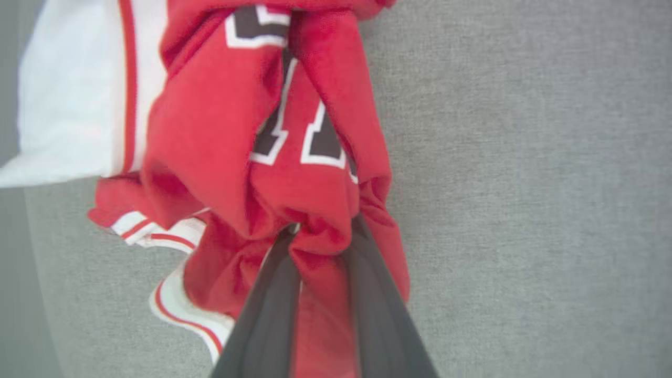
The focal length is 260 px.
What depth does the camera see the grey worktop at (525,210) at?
14.0cm

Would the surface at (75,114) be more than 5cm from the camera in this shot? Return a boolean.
True

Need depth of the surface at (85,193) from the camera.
16.6cm

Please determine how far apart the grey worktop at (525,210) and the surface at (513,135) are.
4.2cm

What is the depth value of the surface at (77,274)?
17.1cm

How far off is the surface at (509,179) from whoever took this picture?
14.0cm

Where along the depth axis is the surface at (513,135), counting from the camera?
13.8cm

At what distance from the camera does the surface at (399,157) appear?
14.3cm

